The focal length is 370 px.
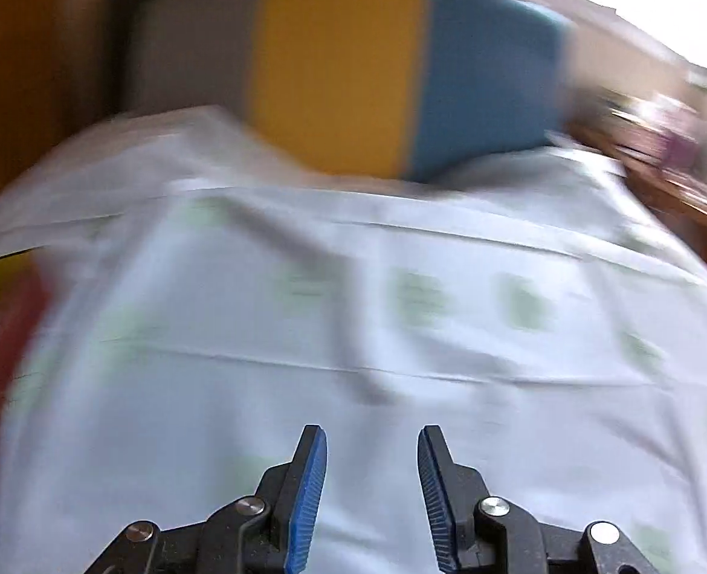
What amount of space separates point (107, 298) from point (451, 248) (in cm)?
30.0

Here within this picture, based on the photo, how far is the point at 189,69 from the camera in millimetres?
752

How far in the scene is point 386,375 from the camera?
0.23m

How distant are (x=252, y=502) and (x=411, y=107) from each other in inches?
34.45

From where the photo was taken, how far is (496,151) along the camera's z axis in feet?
2.71

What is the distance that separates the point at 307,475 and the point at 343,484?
10.2 cm

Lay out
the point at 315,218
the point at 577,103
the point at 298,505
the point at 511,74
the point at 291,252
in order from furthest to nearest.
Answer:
the point at 577,103
the point at 511,74
the point at 315,218
the point at 291,252
the point at 298,505

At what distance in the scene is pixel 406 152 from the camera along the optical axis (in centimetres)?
85.0

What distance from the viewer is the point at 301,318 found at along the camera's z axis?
0.26 metres

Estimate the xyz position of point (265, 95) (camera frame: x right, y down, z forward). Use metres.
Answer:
(-0.211, -0.464, 0.789)

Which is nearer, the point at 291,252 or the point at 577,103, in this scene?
the point at 291,252

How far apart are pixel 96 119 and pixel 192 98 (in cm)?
39.5

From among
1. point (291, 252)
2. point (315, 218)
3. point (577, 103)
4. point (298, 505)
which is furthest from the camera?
point (577, 103)

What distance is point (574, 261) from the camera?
35.2cm

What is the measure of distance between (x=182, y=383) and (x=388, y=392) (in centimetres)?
12.8

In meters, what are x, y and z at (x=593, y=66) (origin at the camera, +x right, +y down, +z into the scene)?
(0.773, -0.778, 0.891)

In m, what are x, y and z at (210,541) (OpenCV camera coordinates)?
(-0.030, 0.051, 0.059)

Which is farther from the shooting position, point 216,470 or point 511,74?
point 511,74

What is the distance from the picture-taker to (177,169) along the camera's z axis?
48.1 cm

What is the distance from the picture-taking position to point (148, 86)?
30.32 inches

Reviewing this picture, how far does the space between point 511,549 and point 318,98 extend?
2.938ft

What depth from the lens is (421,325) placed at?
26.4 centimetres

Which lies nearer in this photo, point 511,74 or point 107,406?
point 107,406
